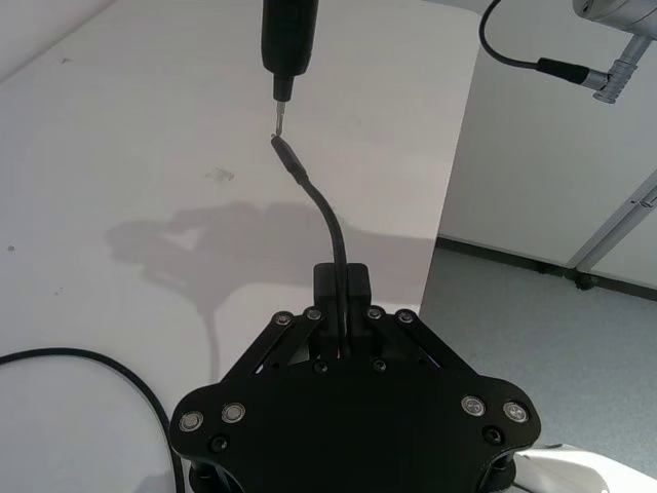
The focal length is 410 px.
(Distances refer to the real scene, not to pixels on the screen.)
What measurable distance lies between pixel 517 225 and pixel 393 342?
3.632 ft

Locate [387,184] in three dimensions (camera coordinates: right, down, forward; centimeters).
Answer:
(5.5, -6.3, 38.2)

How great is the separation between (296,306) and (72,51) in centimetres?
43.1

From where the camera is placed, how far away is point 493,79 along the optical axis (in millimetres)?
808

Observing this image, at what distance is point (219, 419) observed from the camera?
0.100m

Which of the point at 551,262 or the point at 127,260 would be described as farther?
the point at 551,262

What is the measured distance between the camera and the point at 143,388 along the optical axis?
26.5cm

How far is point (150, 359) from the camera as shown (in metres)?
0.276

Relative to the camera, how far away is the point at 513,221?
1109 millimetres

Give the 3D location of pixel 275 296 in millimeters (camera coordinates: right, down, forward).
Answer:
(-41, 34, 309)

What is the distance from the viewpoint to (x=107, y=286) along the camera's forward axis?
30.6 cm

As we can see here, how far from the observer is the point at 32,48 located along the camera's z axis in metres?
0.469

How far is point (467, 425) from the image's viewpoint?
0.097m

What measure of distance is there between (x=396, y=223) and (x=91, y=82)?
373mm

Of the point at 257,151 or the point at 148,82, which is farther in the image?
the point at 148,82

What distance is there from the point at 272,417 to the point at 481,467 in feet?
0.162

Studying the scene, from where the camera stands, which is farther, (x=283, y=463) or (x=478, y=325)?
(x=478, y=325)
